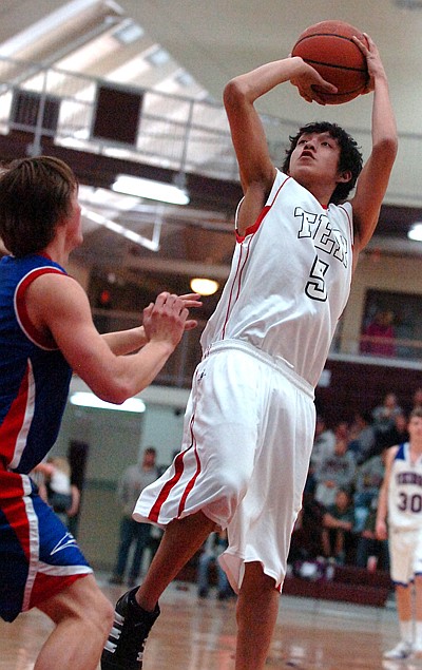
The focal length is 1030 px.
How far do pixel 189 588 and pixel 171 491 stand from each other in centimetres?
1134

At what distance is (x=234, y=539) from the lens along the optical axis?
3424 millimetres

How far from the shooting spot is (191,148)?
65.1ft

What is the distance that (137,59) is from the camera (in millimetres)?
22094

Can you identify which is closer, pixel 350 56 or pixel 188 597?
pixel 350 56

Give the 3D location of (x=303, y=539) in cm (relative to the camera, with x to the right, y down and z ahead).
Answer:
(129, 287, 1437)

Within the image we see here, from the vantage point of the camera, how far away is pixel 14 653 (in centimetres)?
541

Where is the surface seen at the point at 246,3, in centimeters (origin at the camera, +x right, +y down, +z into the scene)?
(57, -532, 1648)

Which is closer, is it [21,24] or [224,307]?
[224,307]

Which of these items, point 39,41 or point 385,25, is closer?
point 385,25

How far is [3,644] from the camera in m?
5.83

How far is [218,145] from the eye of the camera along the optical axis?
61.7 ft

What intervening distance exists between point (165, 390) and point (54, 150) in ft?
14.5

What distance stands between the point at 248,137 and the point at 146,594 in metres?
1.61

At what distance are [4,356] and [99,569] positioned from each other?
45.2 ft

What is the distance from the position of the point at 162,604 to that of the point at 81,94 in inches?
547

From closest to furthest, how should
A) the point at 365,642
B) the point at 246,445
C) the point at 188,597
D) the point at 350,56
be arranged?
the point at 246,445 → the point at 350,56 → the point at 365,642 → the point at 188,597

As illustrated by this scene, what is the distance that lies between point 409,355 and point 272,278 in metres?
15.8

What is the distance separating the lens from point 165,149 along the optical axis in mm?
19516

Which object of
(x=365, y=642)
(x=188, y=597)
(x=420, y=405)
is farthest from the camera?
(x=420, y=405)

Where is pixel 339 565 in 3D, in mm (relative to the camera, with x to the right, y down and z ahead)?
(1835, 3292, 14688)

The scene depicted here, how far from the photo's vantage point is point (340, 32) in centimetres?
396

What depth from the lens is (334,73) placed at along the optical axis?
3.88 meters
